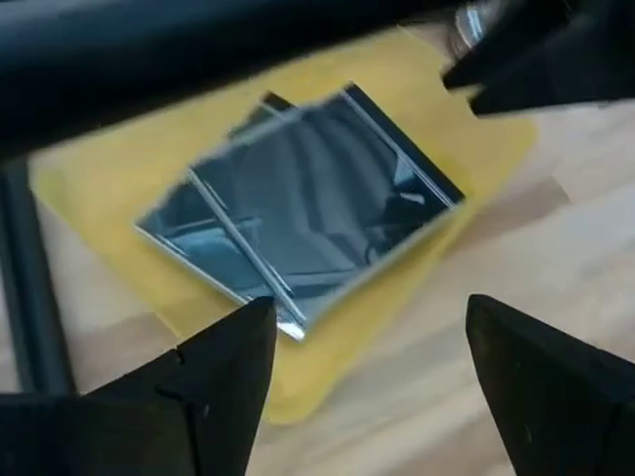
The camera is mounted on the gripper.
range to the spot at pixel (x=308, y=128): 315 mm
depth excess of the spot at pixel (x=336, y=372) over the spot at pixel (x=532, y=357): 184 mm
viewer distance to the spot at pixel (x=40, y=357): 234 mm
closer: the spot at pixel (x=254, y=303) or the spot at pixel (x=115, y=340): the spot at pixel (x=254, y=303)
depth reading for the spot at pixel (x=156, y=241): 267 mm
